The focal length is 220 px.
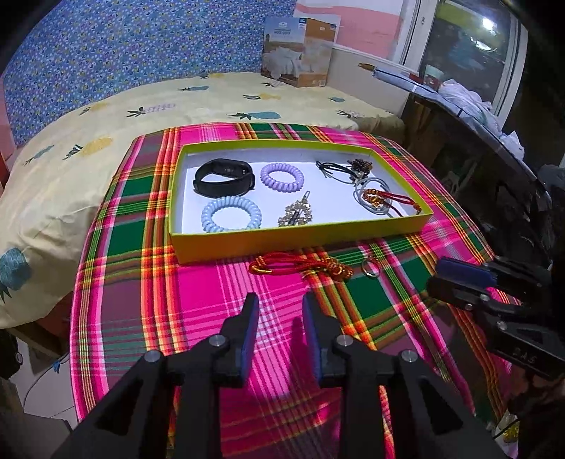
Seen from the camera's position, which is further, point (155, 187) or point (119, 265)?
point (155, 187)

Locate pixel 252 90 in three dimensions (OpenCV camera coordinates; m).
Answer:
(-0.133, -0.751, 0.881)

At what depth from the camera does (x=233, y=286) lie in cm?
15.6

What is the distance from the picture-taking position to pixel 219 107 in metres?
0.642

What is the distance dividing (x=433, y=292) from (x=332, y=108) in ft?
3.209

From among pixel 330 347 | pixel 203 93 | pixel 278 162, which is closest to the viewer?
pixel 330 347

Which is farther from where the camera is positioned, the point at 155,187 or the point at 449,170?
the point at 449,170

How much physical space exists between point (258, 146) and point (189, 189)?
10.3 centimetres

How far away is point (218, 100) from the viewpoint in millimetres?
713

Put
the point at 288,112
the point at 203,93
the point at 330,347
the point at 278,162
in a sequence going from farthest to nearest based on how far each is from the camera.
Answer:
the point at 203,93
the point at 288,112
the point at 278,162
the point at 330,347

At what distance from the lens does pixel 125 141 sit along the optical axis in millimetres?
420

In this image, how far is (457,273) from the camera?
133 mm

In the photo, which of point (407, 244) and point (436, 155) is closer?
point (407, 244)

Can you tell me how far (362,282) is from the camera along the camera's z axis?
0.582ft

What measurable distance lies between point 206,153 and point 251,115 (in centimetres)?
46.8

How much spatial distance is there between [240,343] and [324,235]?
0.398ft

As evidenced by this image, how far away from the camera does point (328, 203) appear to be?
236mm

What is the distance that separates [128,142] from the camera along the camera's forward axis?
1.367 feet

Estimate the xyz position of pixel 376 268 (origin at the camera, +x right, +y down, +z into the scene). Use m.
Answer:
(0.092, 0.024, 0.191)

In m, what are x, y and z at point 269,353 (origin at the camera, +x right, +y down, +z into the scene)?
(-0.007, 0.073, 0.129)

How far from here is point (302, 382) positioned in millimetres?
119

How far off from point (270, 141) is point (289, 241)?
154 millimetres

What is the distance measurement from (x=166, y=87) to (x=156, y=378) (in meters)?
1.312
